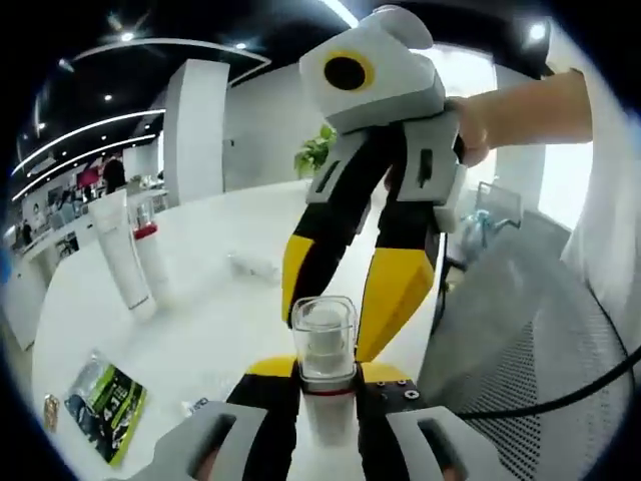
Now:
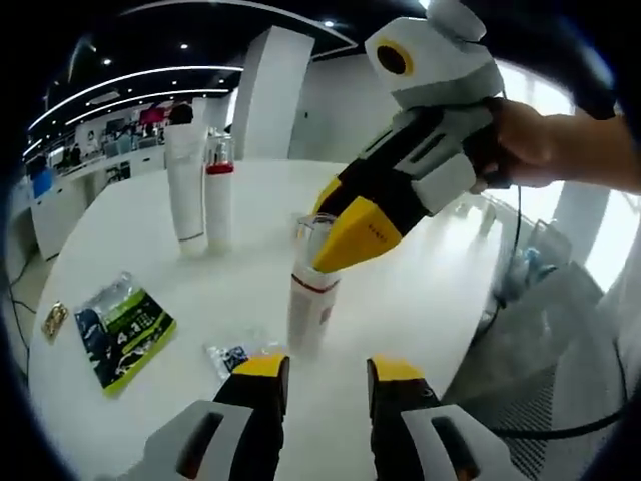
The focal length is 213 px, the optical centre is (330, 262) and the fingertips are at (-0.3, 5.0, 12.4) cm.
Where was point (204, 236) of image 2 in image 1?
[150, 299]
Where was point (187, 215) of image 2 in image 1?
[129, 283]
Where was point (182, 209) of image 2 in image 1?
[123, 279]
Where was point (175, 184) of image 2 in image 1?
[111, 257]
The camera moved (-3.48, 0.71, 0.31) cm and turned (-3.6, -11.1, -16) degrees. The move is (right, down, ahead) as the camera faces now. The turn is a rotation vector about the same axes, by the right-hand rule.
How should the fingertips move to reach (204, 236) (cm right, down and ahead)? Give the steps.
In image 1: (150, 299)
Lens distortion: too large to triangulate
Depth ≈ 26.8 cm
Right of the camera ≈ -18.2 cm
Down from the camera ≈ -3.7 cm
Offset = (right, down, depth) − fingertips = (-18.2, -3.7, 26.8) − (-0.3, 5.0, 12.4) = (-17.9, -8.7, 14.4) cm
Between the fingers? no
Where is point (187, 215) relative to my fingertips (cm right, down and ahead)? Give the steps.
In image 1: (129, 283)
Lens distortion: too large to triangulate
Depth ≈ 22.7 cm
Right of the camera ≈ -18.6 cm
Down from the camera ≈ -6.0 cm
Offset = (right, down, depth) − fingertips = (-18.6, -6.0, 22.7) − (-0.3, 5.0, 12.4) = (-18.3, -11.0, 10.3) cm
Between the fingers? no
